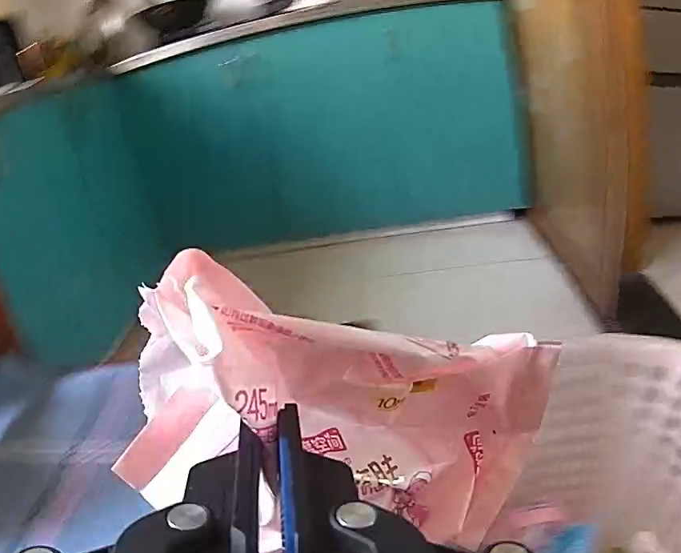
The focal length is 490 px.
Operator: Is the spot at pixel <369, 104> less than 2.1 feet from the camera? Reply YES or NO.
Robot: NO.
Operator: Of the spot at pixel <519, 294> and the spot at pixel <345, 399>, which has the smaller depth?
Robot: spot at pixel <345, 399>
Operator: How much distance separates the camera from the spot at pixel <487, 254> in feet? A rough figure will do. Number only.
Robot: 5
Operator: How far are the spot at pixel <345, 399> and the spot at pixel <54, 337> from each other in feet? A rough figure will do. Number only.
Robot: 4
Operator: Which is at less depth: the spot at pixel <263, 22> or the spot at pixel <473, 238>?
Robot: spot at pixel <263, 22>
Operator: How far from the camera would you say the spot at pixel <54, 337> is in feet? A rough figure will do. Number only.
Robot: 3
